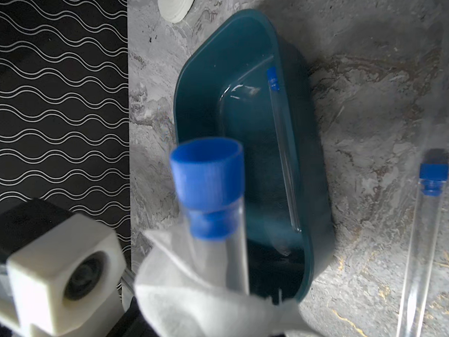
### Dragging both straight at the camera, does the test tube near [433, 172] reach it before the white tissue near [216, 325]? Return JSON.
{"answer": "no"}

### Rotate this picture by 180°. Which side is the white tissue on relative to the test tube, right or left? Return JSON.
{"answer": "right"}

### After exchanging the positions of the white tissue and the test tube, would the camera see the test tube as the more distant of the two? Return JSON.
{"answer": "no"}

### If the gripper drifted off the white tissue and ended up over the test tube, which way did it drift, right or left? Return JSON.
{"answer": "right"}

